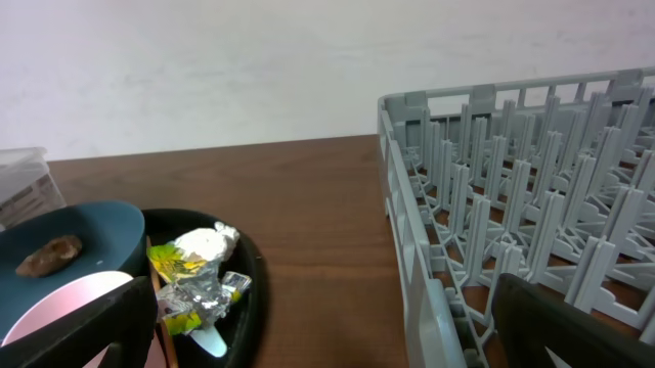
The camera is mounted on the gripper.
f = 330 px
**The light blue bowl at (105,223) or the pink cup — which is the hand nearer to?**
the pink cup

